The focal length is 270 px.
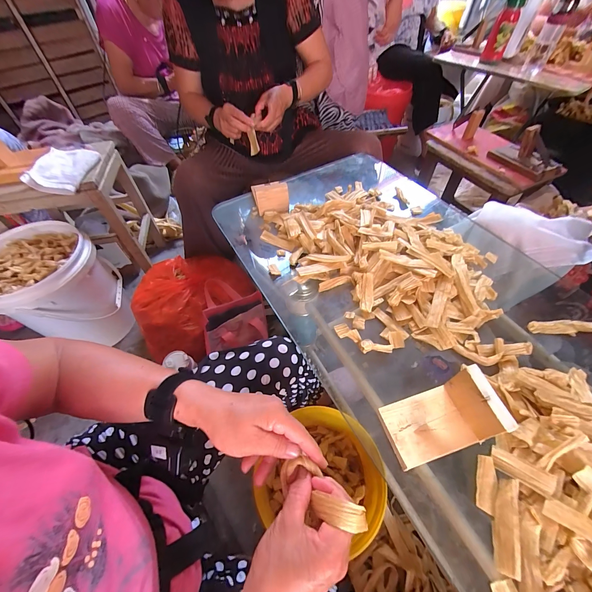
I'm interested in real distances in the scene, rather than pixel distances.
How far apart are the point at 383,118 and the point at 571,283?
1.099 m

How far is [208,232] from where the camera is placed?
2.887 feet

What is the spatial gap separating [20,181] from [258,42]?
775mm

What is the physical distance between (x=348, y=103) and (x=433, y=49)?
3.273 feet

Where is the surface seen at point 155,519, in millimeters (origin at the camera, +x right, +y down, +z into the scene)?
(-167, 265, 321)

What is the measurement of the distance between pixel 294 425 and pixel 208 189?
2.350 ft

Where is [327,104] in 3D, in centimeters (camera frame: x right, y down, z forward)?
(12.2, -73.2, 103.6)

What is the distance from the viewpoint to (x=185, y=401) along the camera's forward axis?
27.9 cm

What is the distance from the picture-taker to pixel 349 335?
1.473 feet

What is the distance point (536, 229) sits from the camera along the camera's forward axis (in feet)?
1.834

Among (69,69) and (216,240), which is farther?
(69,69)

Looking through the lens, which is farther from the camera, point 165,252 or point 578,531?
point 165,252

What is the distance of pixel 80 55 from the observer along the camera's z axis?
4.571ft

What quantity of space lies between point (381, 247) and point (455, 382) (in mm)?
262

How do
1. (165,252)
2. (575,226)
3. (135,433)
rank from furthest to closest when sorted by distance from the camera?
(165,252) > (575,226) > (135,433)

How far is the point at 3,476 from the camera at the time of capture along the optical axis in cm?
18.5

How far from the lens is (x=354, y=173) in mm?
767

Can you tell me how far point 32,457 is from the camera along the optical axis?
0.701ft

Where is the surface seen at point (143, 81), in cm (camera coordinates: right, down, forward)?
(-66.5, -93.9, 118.7)

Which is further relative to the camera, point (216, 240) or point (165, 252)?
point (165, 252)

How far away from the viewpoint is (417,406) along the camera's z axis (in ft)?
1.237

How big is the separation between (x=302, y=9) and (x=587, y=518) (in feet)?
3.850

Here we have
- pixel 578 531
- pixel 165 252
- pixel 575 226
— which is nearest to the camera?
pixel 578 531
